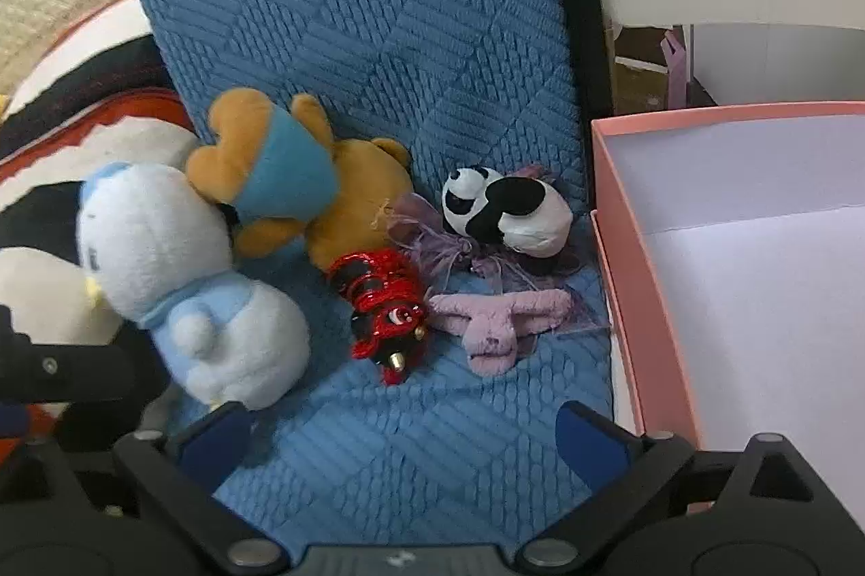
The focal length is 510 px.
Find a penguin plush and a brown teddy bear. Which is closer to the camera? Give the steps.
Penguin plush: pixel (155, 247), depth: about 33.3 cm
Brown teddy bear: pixel (280, 165), depth: about 37.0 cm
Depths: 33.3 < 37.0
Closer: penguin plush
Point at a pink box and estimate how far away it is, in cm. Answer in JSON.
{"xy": [771, 241], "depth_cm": 32.0}
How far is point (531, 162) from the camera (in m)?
0.363
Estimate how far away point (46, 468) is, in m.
0.066
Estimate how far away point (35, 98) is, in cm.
61.5
